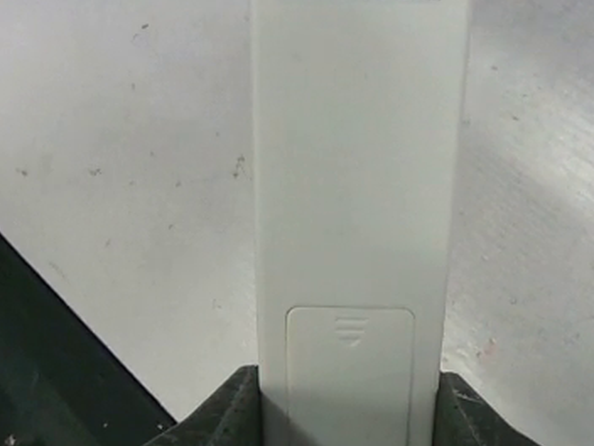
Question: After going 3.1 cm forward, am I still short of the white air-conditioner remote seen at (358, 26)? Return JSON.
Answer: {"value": false}

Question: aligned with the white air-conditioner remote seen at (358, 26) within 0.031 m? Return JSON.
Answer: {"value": false}

